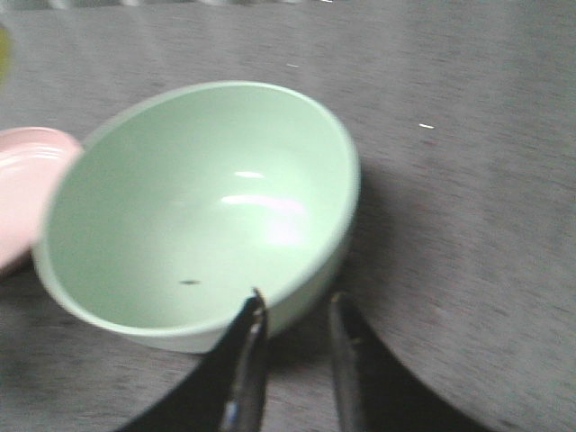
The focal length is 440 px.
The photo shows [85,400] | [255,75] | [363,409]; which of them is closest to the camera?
[363,409]

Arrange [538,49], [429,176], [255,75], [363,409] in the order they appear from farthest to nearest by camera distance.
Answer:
[255,75]
[538,49]
[429,176]
[363,409]

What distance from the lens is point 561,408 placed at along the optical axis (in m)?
0.24

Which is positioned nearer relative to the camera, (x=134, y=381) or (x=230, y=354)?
(x=230, y=354)

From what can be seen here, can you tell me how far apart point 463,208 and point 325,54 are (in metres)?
0.26

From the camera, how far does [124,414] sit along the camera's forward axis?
0.908 ft

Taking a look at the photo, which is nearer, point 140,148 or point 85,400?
point 85,400

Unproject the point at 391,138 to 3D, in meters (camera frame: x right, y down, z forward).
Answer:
(0.090, -0.061, 0.396)

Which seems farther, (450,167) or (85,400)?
(450,167)

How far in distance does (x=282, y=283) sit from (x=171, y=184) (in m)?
0.12

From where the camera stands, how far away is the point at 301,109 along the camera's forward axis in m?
0.30

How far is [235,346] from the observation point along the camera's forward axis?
87mm

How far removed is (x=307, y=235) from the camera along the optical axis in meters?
0.33

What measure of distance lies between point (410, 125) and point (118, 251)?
26.9cm

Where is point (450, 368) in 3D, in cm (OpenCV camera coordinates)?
(9.3, 9.5, 26.0)

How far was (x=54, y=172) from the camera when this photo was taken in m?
0.44

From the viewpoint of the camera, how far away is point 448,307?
0.28m

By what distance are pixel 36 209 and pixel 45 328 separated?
0.14 m

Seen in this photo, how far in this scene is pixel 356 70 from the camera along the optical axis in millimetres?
472

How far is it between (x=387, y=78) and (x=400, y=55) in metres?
0.04

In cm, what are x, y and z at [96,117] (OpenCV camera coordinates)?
(-22.1, -10.1, 50.3)

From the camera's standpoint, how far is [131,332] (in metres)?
0.21
